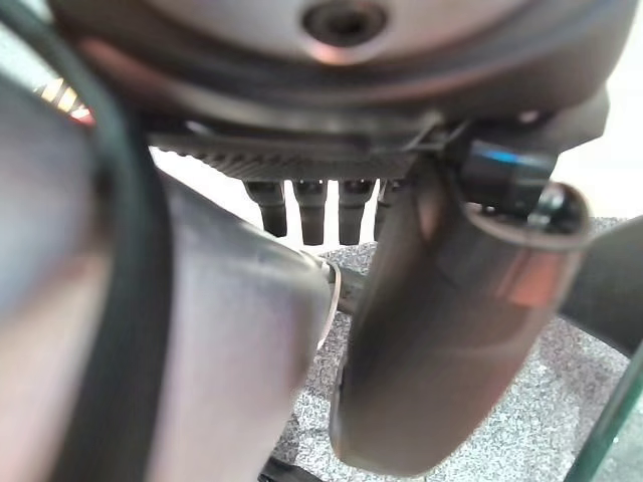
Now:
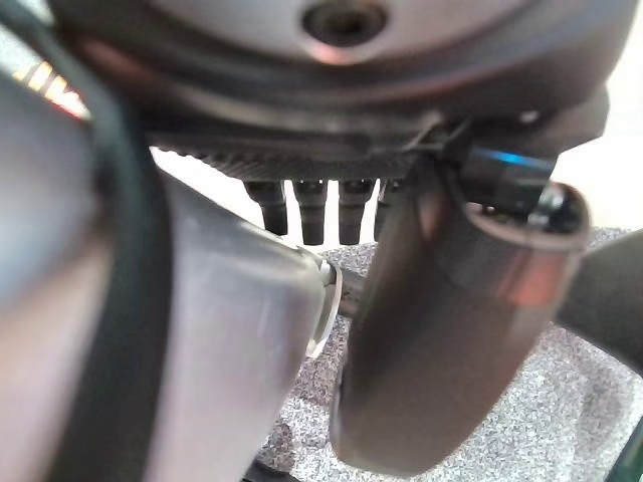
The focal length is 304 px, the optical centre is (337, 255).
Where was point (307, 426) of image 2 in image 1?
[316, 421]
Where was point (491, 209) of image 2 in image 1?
on the gripper
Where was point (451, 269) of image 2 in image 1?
on the gripper
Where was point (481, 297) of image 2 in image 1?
on the gripper
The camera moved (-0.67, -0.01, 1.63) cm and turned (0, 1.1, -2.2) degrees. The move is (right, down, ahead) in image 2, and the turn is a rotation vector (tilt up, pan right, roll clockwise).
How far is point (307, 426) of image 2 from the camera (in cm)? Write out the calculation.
Match in image 1: (316, 421)
Lens distortion: small
Without the rotation = (316, 421) rotated by (0, -1.1, 2.2) degrees = (304, 420)
Disparity in y = 420 - 426 = -6 px, too small to triangulate
Depth ≈ 47.1 cm
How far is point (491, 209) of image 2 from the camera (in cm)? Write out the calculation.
Match in image 1: it moves with the camera, so can't triangulate
Depth ≈ 5.8 cm
